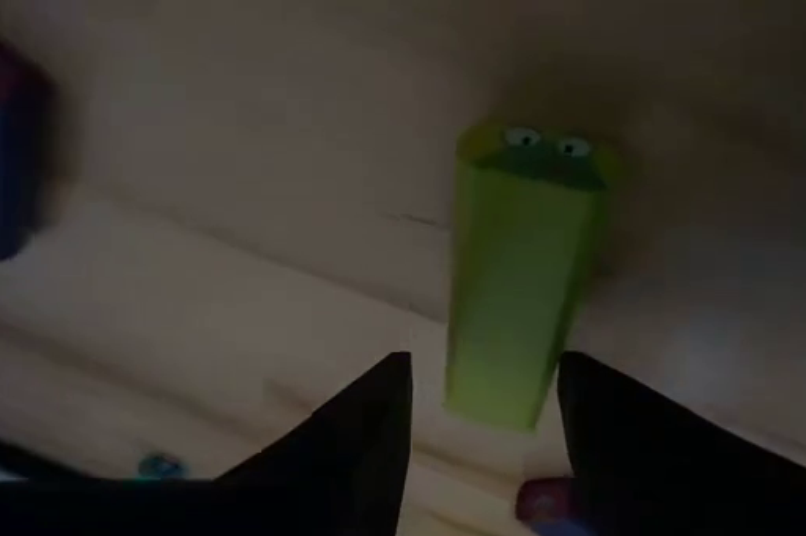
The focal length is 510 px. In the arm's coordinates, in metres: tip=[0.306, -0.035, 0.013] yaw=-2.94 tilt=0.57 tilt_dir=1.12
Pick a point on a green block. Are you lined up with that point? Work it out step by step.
Green block: at (534, 175)
Where the gripper would land: (489, 372)
Error right in the picture: about 0.003 m
Error up in the picture: about 0.048 m
Picture right, in the arm's axes = (cos(yaw), sin(yaw)) = (cos(-2.94), sin(-2.94)) = (-0.980, -0.200)
Picture up, in the arm's axes = (-sin(yaw), cos(yaw)) = (0.200, -0.980)
Move = error right * picture right + error up * picture up = 0.003 * (-0.980, -0.200) + 0.048 * (0.200, -0.980) = (0.007, -0.048) m
Goal = tip + move = (0.306, -0.035) + (0.007, -0.048) = (0.313, -0.083) m
Distance to move = sqrt(0.007^2 + (-0.048)^2) = 0.049 m
Lined up (within 0.02 m)? 0.049 >= 0.02, so no
